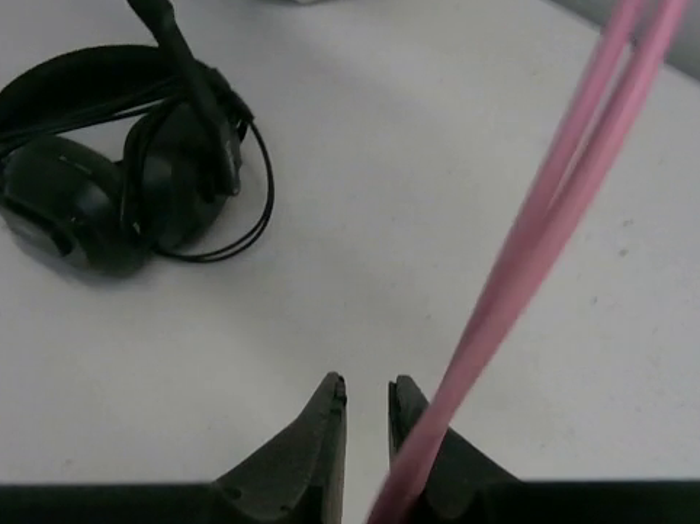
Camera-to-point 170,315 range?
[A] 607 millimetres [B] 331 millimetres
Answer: [B] 331 millimetres
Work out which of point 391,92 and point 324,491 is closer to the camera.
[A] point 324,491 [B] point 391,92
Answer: [A] point 324,491
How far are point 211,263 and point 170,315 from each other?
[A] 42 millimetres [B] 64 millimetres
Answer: [A] 42 millimetres
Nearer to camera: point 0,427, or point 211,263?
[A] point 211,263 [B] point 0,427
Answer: [B] point 0,427
